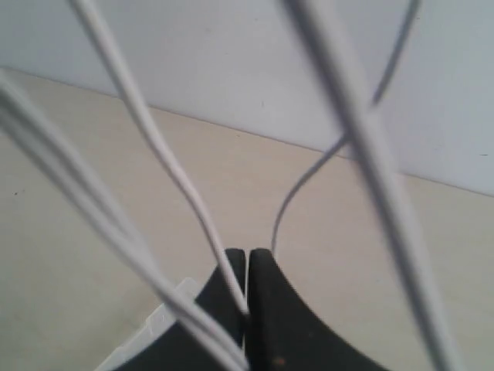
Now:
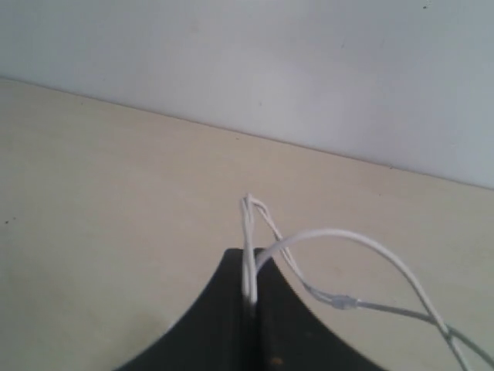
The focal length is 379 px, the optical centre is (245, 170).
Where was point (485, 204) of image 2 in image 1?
[466, 202]
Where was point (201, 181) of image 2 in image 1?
[204, 168]
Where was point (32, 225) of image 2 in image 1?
[40, 197]
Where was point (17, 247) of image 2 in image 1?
[26, 215]
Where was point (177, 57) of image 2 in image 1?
[189, 55]
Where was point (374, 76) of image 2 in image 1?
[371, 79]
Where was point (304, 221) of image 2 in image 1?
[301, 207]
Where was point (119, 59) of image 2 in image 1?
[132, 55]
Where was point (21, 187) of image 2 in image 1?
[31, 164]
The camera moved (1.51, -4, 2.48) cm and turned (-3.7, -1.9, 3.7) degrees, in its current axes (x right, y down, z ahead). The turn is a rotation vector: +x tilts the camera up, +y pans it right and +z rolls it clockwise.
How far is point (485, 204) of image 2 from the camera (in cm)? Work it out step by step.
In image 1: (466, 202)
Lens distortion: small
Corrected for the turn = (466, 202) rotated by (3.7, 1.9, -3.7) degrees = (484, 163)
Parallax in y = 163 − 204 = -41 px
Pixels from centre = 163 − 170 = -7 px
Depth = (focal length × move down − pixels from centre × move ahead) / parallax = (379 × (-4) − (-7) × 2.48) / (-41) = (-1516 − (-17.36)) / (-41) = -1498.64 / (-41) = 36.6 cm
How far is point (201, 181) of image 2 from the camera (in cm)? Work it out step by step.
In image 1: (204, 168)
Lens distortion: small
Corrected for the turn = (204, 168) rotated by (3.7, 1.9, -3.7) degrees = (216, 146)
Parallax in y = 146 − 181 = -35 px
Pixels from centre = 146 − 170 = -24 px
Depth = (focal length × move down − pixels from centre × move ahead) / parallax = (379 × (-4) − (-24) × 2.48) / (-35) = (-1516 − (-59.52)) / (-35) = -1456.48 / (-35) = 41.6 cm
